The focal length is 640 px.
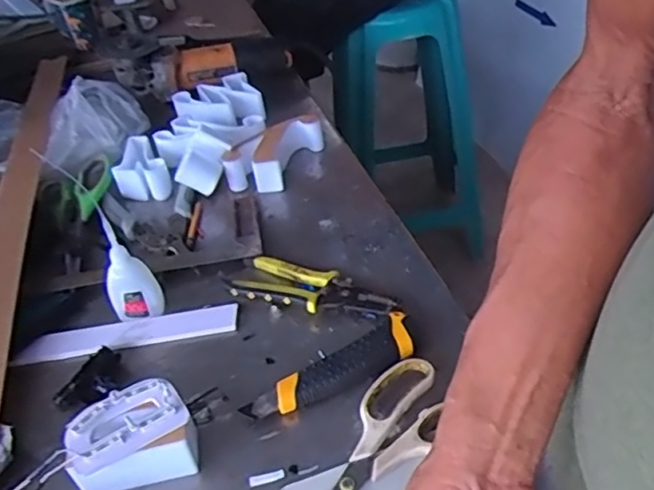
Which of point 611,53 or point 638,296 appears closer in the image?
point 638,296

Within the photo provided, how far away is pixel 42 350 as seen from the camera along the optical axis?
1.943ft

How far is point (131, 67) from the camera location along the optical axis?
0.917 m

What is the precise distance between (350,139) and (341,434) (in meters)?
1.131

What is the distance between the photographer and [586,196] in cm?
35.8

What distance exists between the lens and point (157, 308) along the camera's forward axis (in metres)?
0.611

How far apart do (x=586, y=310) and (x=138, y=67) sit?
30.04 inches

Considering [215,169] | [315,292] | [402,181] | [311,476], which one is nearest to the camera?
[311,476]

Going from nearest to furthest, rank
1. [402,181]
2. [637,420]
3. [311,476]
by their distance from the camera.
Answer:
1. [637,420]
2. [311,476]
3. [402,181]

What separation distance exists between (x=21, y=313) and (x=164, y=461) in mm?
246

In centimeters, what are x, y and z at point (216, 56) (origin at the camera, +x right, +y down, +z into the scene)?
(-16.5, -28.4, 96.9)

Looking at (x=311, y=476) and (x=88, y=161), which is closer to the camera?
(x=311, y=476)

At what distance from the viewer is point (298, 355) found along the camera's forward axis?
1.836ft

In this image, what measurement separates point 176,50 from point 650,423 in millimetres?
867

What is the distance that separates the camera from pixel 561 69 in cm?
252.1

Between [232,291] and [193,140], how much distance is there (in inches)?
10.30

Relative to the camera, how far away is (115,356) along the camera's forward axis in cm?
57.6

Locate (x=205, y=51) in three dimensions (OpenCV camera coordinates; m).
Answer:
(-0.180, -0.289, 0.961)

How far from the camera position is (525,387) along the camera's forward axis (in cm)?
33.2

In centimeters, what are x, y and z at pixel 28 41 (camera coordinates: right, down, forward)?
(-52.6, -36.0, 115.7)

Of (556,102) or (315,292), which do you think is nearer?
(556,102)

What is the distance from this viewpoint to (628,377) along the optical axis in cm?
25.9

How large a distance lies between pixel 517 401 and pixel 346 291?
0.282 metres
